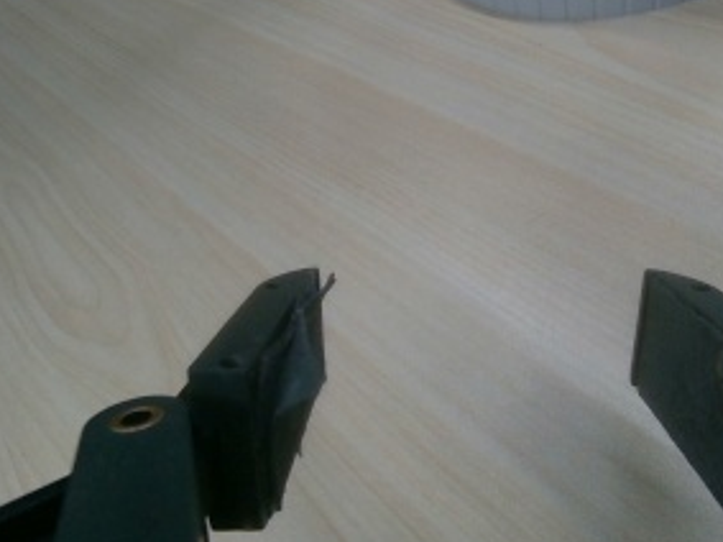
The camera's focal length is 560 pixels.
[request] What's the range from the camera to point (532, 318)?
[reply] Looking through the camera, point (532, 318) is about 14.6 centimetres away.
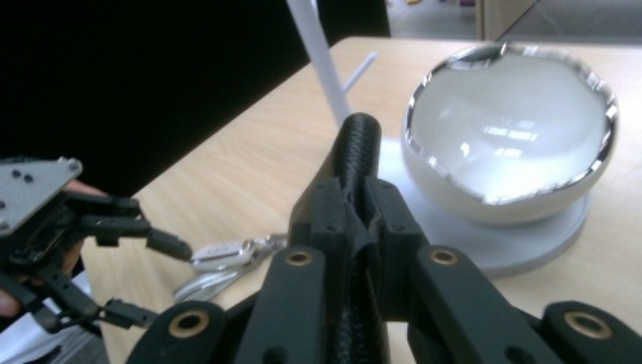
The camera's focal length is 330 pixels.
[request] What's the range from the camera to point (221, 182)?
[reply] Looking through the camera, point (221, 182) is about 45.9 centimetres away.
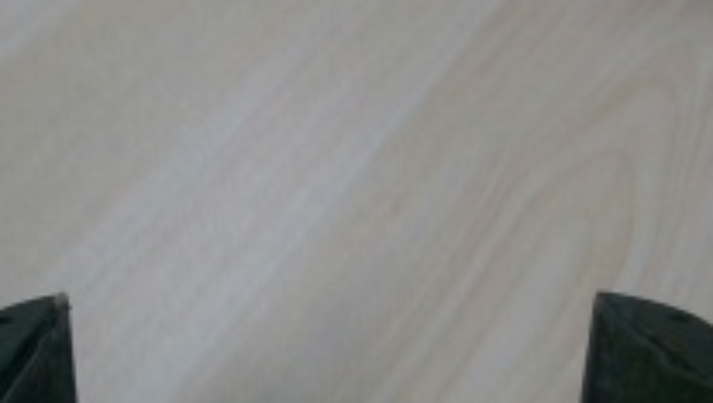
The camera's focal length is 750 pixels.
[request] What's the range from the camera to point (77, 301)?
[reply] Looking through the camera, point (77, 301) is about 14.4 centimetres away.
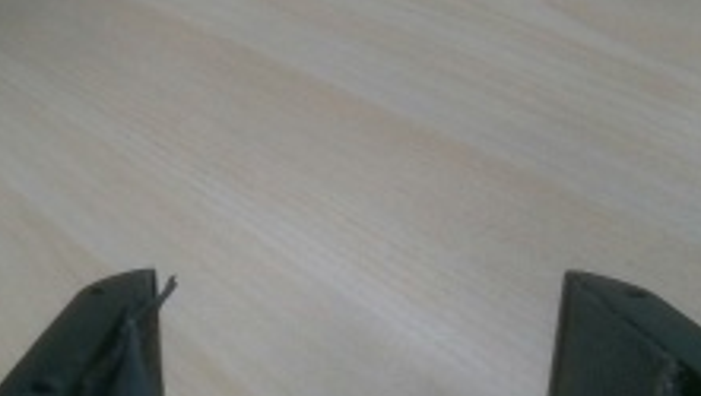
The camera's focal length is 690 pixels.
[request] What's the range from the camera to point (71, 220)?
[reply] Looking through the camera, point (71, 220) is about 19.9 centimetres away.
